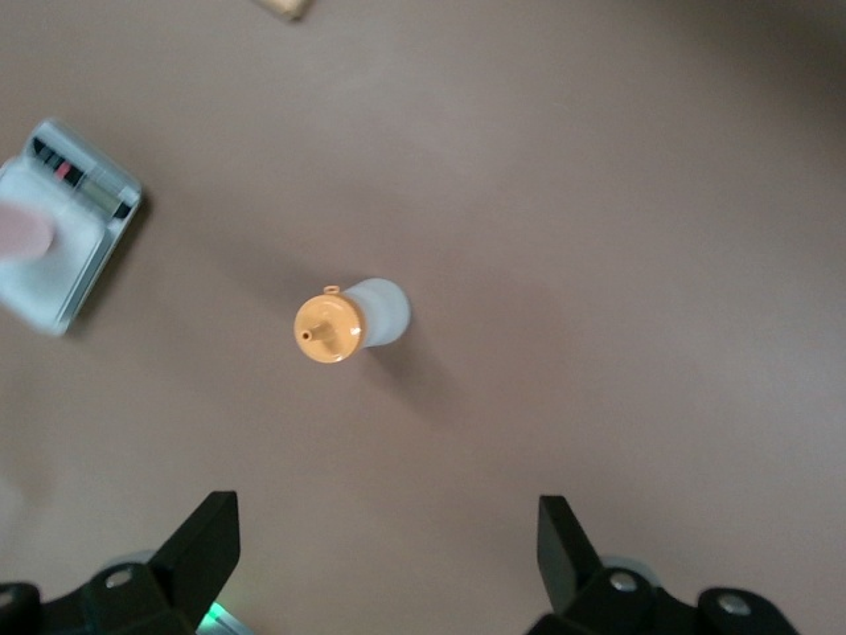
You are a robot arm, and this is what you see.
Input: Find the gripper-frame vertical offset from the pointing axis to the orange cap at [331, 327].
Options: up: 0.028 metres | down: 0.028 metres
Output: up: 0.028 metres
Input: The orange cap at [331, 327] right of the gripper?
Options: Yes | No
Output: No
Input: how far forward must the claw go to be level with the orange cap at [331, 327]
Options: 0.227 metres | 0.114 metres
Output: 0.227 metres
